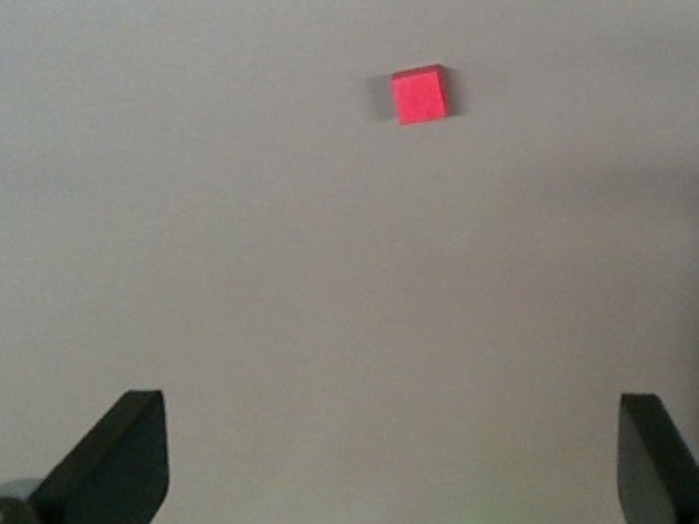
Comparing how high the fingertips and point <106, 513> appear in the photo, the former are higher.
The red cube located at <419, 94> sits 41 centimeters from the gripper's fingertips.
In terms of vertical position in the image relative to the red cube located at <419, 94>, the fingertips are further down.
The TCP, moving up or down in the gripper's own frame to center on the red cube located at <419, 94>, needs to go 7 centimeters up.
